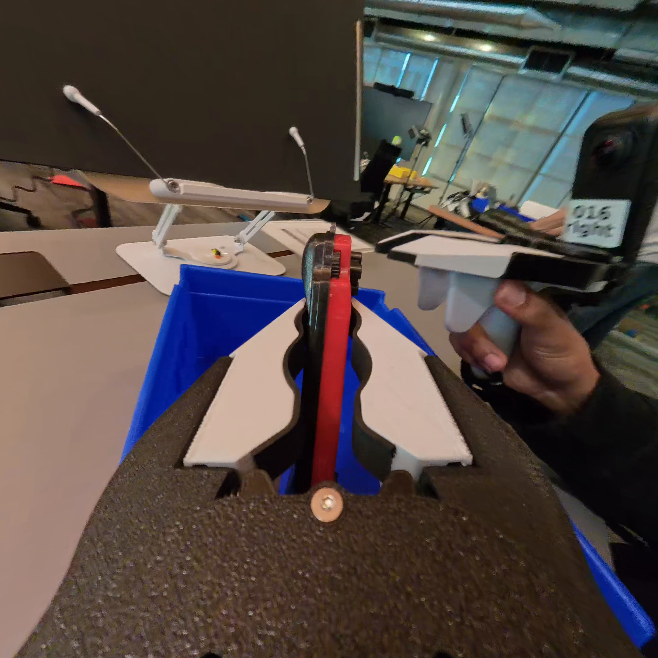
Measured from the camera, point column 406, row 452 is 6.5cm away.
The vector from point column 118, row 36 to point column 657, row 89 has a length of 636.8cm.
Measured from the camera, point column 122, row 446 is 20.8cm away.
The distance from point column 122, row 446 to point column 595, row 96 is 706.3cm.
The segment joining point column 276, row 595 and point column 488, row 87 has a length of 720.0cm.
Of point column 276, row 595 and point column 118, row 36, the more distant from the viewpoint is point column 118, row 36.
